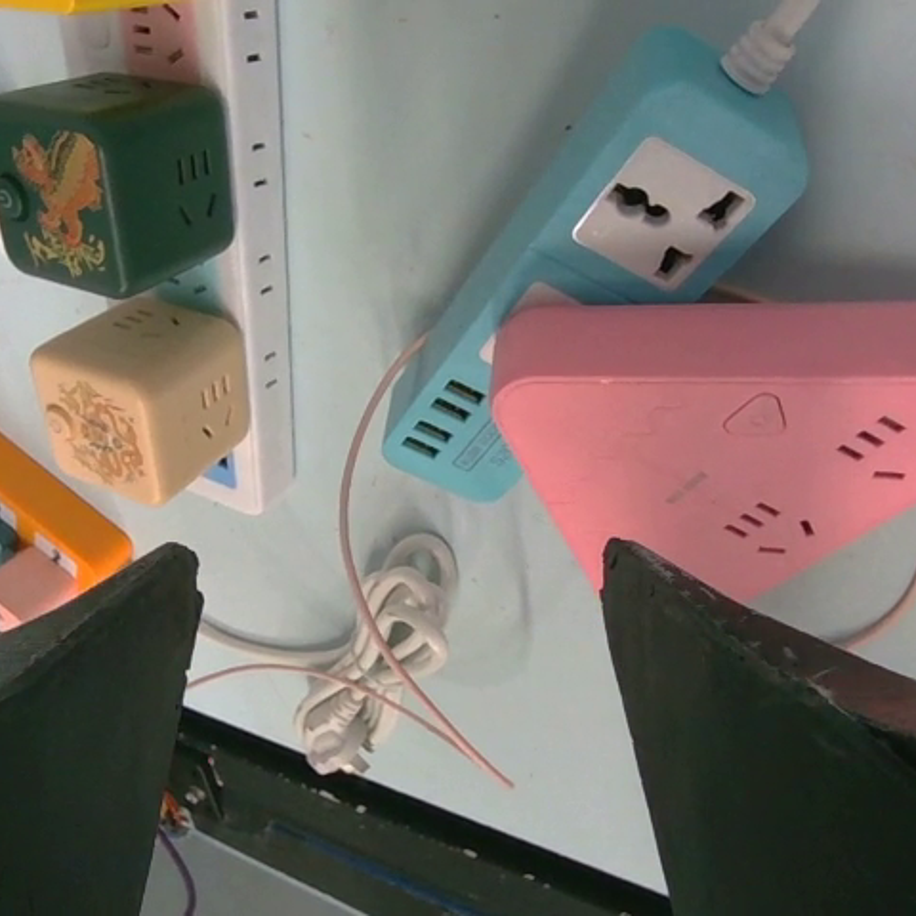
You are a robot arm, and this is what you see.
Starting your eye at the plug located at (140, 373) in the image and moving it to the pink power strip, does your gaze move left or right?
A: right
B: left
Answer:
A
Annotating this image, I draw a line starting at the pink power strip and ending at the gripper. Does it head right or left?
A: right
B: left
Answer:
B
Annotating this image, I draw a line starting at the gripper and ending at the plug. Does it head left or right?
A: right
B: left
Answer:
B
